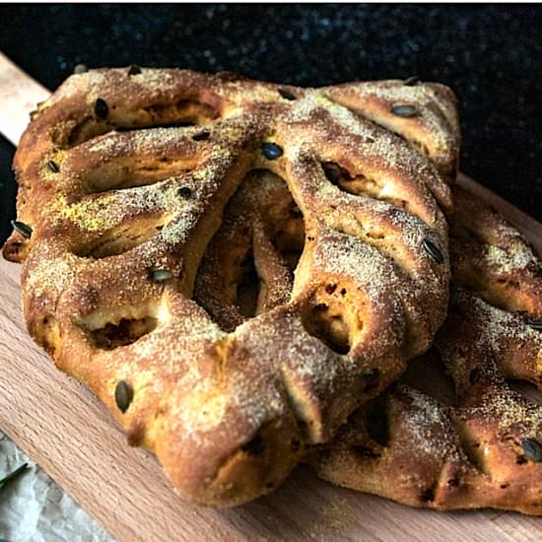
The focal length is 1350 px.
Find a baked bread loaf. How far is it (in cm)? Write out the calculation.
Pixel: (233, 260)
Edge pixels: (8, 244), (445, 276)
Size in pixels = sqrt((445 - 8)^2 + (276 - 244)^2) = 438 px
True size ≈ 18.8 cm
Depth = focal length * true size / size in pixels = 1350 * 18.8 / 438 = 57.9 cm
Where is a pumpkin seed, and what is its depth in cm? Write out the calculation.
Pixel: (123, 395)
Edge pixels: (123, 380), (123, 413)
Size in pixels = 413 - 380 = 33 px
True size ≈ 1.3 cm
Depth = focal length * true size / size in pixels = 1350 * 1.3 / 33 = 53.2 cm
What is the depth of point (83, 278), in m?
0.558
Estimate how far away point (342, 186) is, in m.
0.619
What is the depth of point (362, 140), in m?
0.625
